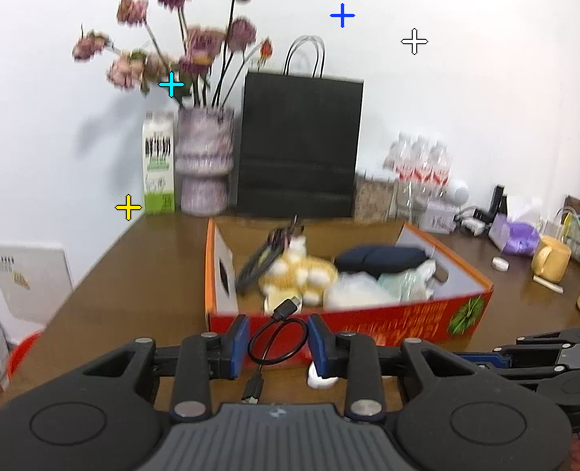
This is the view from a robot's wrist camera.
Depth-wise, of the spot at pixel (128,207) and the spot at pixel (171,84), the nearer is the spot at pixel (171,84).
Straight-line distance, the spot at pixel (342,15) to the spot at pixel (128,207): 76.5 cm.
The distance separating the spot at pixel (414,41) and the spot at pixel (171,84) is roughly 63.1 cm.
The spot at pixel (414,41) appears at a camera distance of 64.2 cm.
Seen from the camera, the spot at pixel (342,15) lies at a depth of 60.7 cm.
